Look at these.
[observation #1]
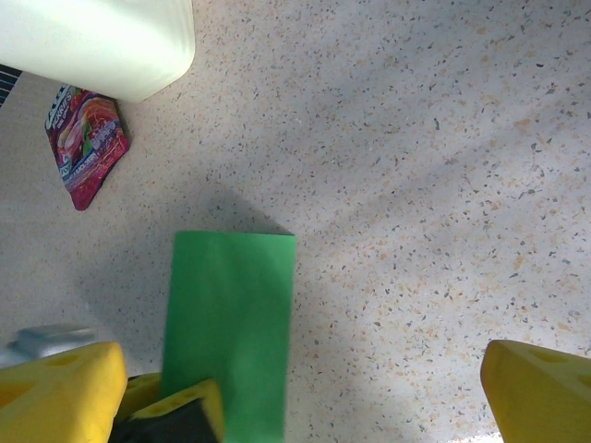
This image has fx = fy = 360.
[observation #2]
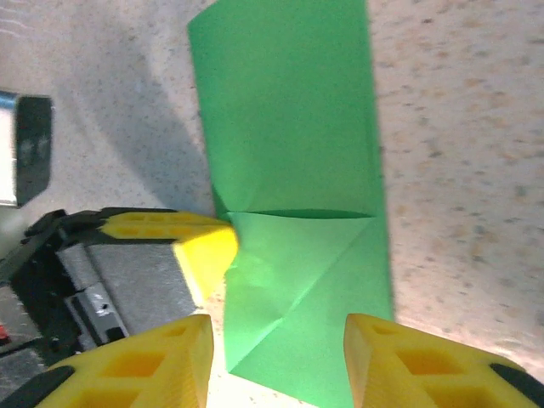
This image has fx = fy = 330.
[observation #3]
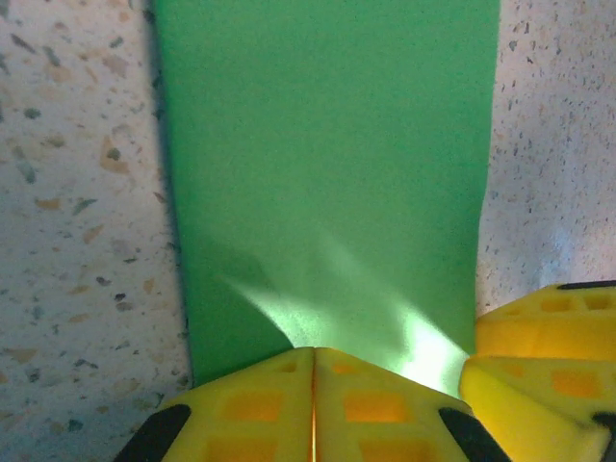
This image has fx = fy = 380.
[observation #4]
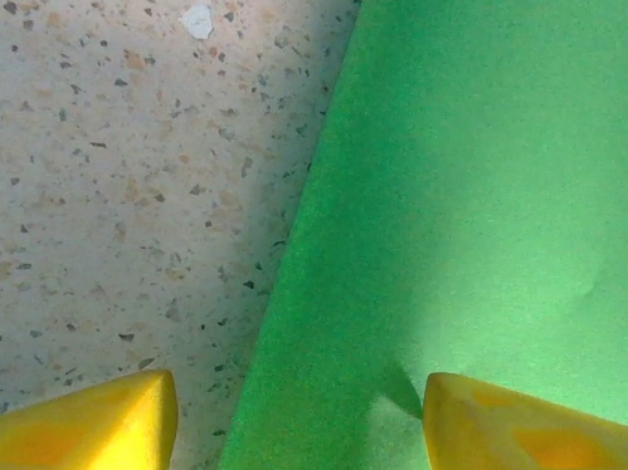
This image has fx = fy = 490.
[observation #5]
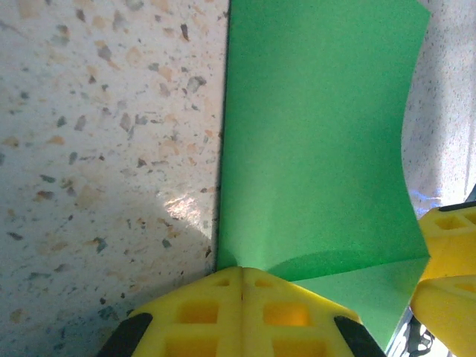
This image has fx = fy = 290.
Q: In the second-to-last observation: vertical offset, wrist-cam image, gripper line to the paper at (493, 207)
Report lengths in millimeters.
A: up 29
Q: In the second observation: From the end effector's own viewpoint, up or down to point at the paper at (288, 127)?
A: up
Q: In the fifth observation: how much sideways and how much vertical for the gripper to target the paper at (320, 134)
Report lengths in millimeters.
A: right 29, up 38
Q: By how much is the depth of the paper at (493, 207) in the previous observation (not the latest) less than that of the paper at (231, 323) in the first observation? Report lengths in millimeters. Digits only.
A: 142
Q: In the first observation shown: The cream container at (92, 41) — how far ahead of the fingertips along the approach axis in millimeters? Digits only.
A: 258
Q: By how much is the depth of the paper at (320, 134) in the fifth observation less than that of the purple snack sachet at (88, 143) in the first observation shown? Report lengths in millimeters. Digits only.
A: 291
